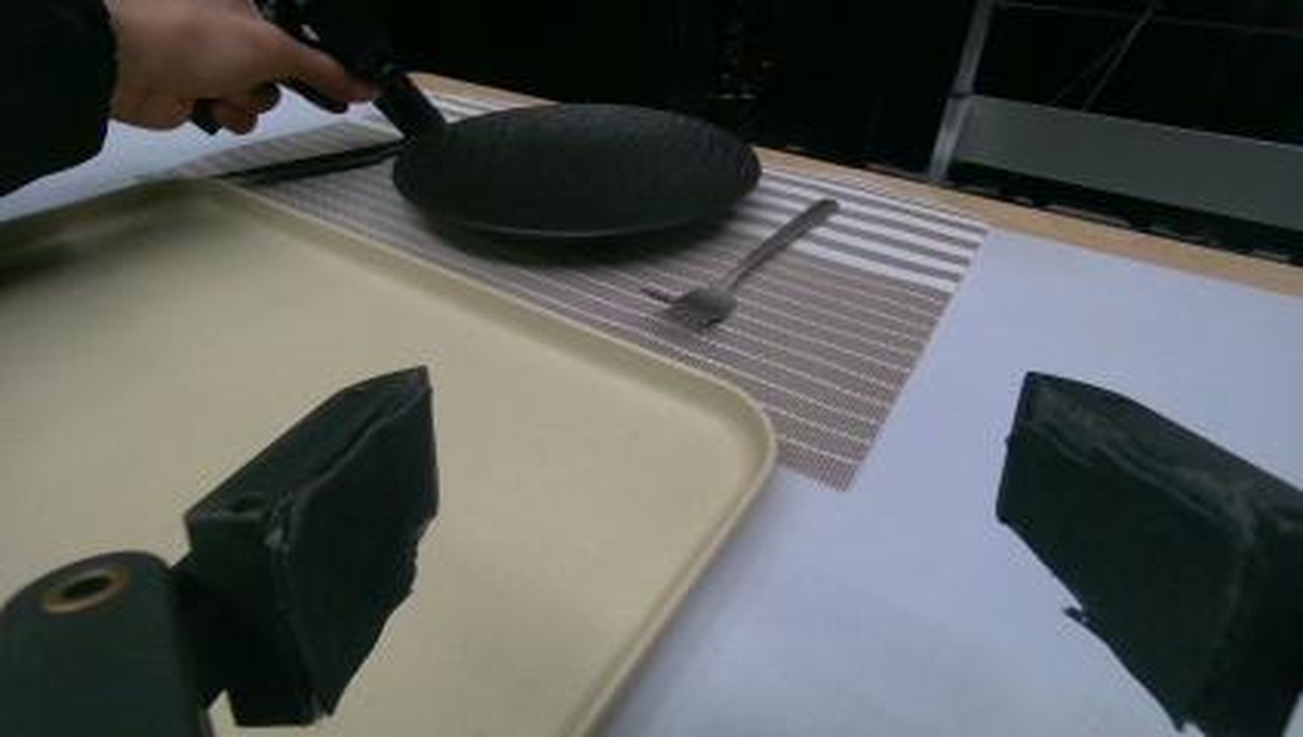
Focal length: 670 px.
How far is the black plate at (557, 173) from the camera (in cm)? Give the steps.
Physical size: about 20.2 cm
Edge pixels: (394, 171), (757, 171)
Size in pixels = 757 - 394 = 363 px
Distance = focal length * physical size / size in pixels = 670 * 20.2 / 363 = 37.3 cm
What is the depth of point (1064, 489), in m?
0.081
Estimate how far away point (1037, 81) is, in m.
1.539
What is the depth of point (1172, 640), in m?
0.067
